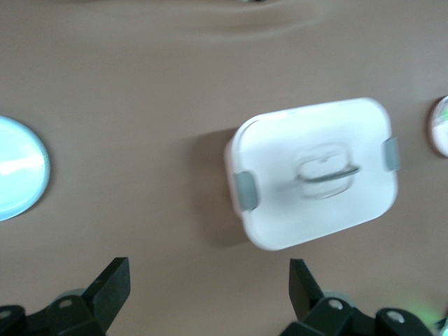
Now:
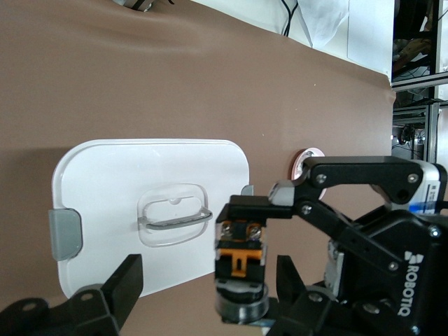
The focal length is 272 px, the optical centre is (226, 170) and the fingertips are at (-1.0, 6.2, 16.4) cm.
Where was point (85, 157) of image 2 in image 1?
[253, 129]
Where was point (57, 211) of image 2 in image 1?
[240, 173]
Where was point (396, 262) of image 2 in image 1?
out of view
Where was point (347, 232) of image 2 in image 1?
out of view
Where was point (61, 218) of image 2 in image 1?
[244, 178]
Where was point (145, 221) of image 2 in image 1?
[301, 178]
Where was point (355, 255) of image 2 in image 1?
out of view
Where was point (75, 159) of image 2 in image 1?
[246, 132]
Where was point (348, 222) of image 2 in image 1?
out of view
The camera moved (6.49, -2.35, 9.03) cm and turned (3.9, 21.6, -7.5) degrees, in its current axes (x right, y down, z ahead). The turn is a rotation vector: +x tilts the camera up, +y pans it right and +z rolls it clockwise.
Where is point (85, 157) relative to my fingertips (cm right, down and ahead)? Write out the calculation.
Match in image 1: (253, 129)
Lens distortion: small
Corrected for the turn = (253, 129) rotated by (-3.9, -21.6, 7.5) degrees = (153, 144)
Shift in x = 153 - 85 = 68 px
Pixels from centre = 153 - 226 = -73 px
Depth = (focal length × move right - pixels from centre × move ahead) / shift = (272 × 6.49 - (-73) × 9.03) / 68 = (1765.28 - (-659.19)) / 68 = 2424.47 / 68 = 35.7 cm
Right of the camera ≈ -18.7 cm
Down from the camera ≈ -1.8 cm
From the fingertips = (right, down, depth) - fingertips = (-18.7, -1.8, 35.7) - (-1.0, 6.2, 16.4) = (-17.7, -8.0, 19.3) cm
Between the fingers? no
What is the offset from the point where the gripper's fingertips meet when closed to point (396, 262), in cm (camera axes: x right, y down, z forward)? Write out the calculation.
Match in image 1: out of view, so can't triangulate
Depth ≈ 15.4 cm
Right of the camera ≈ 9.8 cm
Down from the camera ≈ 5.3 cm
From the fingertips = (right, down, depth) - fingertips = (9.8, 5.3, 15.4) - (-1.0, 6.2, 16.4) = (10.8, -0.9, -1.0) cm
Between the fingers? no
